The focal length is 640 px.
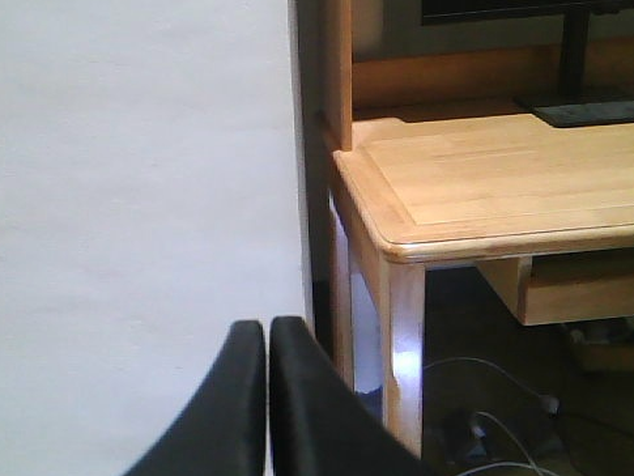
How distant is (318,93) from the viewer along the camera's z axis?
3.421ft

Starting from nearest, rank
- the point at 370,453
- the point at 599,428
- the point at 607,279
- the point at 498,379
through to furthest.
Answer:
the point at 370,453
the point at 607,279
the point at 599,428
the point at 498,379

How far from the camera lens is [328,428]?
82 mm

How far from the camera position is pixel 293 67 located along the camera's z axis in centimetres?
83.2

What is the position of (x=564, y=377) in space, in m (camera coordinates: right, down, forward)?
(0.566, 0.319, 1.579)

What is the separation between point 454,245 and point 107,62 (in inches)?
19.09

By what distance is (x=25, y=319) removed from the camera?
0.937 m

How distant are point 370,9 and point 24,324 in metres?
0.749

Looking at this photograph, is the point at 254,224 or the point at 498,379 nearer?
the point at 254,224

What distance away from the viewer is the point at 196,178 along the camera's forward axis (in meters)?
0.878

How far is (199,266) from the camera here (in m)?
0.936

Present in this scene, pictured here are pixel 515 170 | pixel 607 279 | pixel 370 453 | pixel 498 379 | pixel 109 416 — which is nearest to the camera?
pixel 370 453

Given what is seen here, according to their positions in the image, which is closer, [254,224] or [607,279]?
[607,279]

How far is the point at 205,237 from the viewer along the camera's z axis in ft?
3.008

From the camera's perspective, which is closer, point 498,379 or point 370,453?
point 370,453

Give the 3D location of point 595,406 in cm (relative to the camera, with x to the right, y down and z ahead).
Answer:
(60.0, 36.2, 149.5)

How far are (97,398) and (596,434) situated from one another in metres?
1.012

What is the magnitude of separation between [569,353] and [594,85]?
0.765m

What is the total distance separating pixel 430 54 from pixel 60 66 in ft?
1.934

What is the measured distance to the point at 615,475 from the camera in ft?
4.343

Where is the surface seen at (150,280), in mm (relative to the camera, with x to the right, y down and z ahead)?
(-242, 63, 935)

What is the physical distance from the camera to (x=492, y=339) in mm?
1715

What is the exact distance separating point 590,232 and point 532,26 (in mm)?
607
